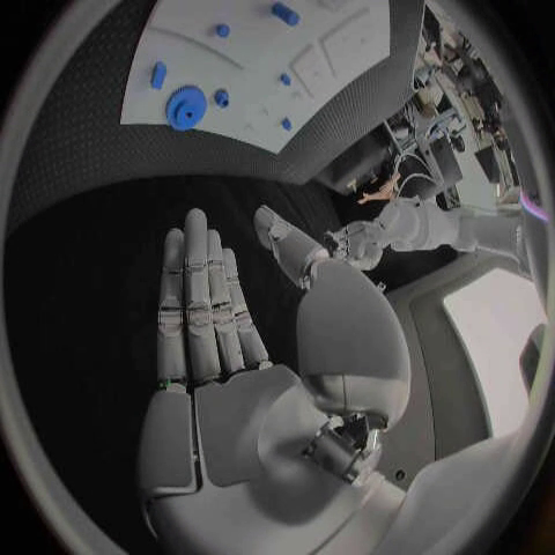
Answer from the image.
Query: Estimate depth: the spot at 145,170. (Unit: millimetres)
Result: approximately 198 mm
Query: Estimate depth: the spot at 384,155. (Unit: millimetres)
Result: approximately 1132 mm
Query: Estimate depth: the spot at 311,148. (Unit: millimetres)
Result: approximately 481 mm
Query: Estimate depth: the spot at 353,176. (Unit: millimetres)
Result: approximately 1409 mm
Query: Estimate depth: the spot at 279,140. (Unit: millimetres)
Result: approximately 359 mm
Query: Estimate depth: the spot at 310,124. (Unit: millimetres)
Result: approximately 352 mm
